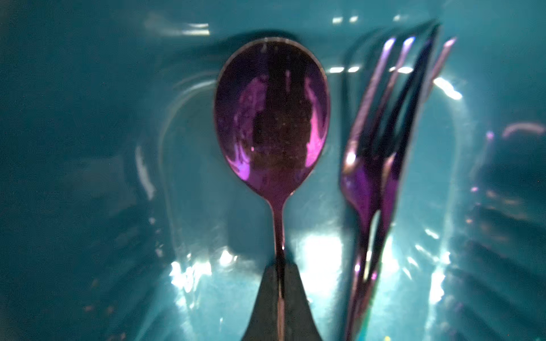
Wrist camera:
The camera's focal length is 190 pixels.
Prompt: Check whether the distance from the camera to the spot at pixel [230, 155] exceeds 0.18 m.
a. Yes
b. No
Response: b

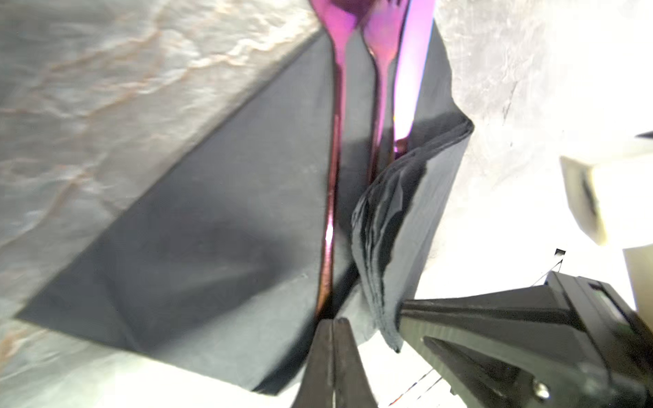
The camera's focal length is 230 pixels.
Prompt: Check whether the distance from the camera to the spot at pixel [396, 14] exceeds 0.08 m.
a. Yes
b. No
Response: a

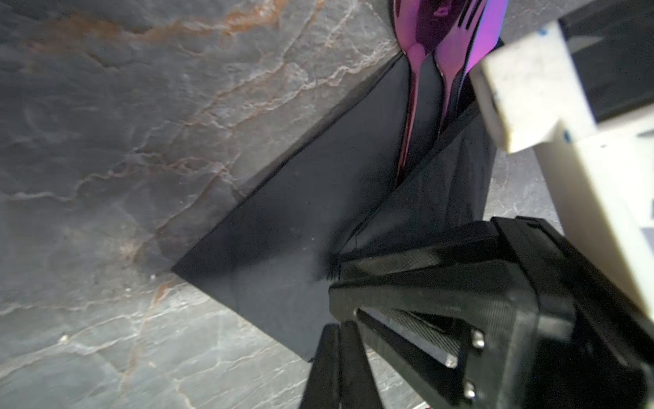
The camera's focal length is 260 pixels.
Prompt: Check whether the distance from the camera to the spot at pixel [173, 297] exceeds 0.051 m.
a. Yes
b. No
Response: a

